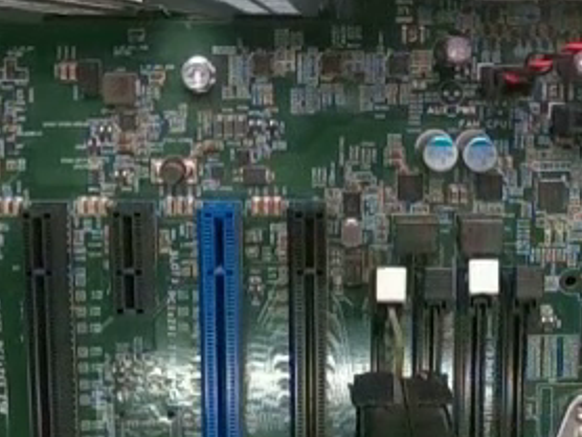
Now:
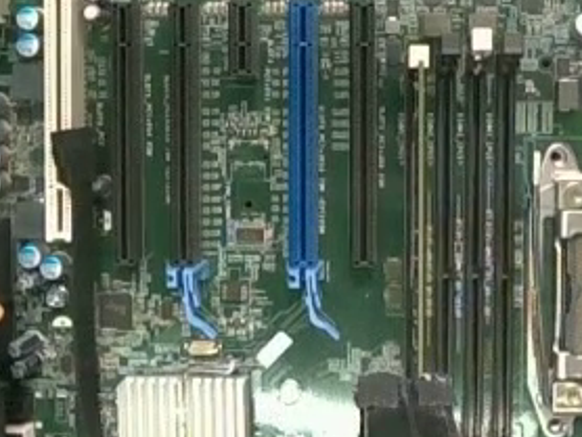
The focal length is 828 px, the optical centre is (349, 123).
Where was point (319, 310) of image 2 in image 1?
out of view
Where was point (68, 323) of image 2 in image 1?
out of view
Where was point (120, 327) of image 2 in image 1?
out of view
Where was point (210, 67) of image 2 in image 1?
[87, 290]
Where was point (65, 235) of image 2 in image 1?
out of view
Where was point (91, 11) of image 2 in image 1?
out of view
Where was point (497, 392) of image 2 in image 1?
out of view
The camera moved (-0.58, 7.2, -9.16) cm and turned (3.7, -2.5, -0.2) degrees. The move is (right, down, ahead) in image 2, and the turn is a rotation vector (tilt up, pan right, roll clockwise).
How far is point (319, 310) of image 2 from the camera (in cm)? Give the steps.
Match in image 1: out of view, so can't triangulate
Depth by eye ≈ 28.4 cm
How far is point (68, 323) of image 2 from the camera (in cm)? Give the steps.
Match in image 1: out of view, so can't triangulate
Depth by eye ≈ 29.2 cm
